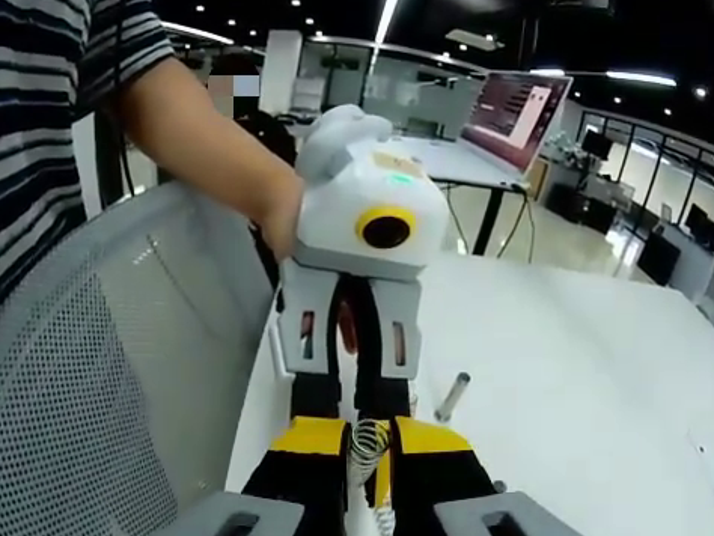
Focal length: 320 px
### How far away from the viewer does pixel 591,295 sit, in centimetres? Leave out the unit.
52.7

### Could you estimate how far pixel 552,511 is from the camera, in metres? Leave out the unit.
0.174

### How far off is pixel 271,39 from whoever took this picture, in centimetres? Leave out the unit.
415.3

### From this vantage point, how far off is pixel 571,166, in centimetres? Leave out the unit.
381.3

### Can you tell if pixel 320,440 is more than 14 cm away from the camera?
No.

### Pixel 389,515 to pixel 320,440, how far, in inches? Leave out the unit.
6.3

